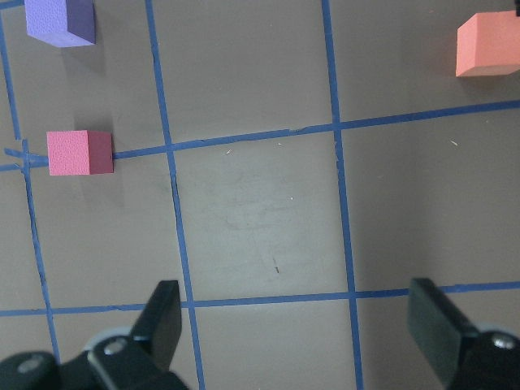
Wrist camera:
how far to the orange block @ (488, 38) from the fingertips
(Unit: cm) About 40.7 cm
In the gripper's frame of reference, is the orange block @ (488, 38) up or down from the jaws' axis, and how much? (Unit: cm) Up: 15.3 cm
